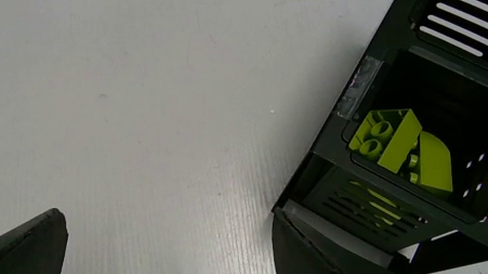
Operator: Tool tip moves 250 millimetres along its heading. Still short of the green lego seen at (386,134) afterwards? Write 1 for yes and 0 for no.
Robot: 0
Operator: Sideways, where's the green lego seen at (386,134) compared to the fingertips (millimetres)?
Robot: Probably 137 millimetres to the right.
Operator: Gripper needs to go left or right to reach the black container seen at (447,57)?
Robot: The answer is right.
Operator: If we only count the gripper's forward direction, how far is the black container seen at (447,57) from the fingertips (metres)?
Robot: 0.123 metres in the pointing direction.
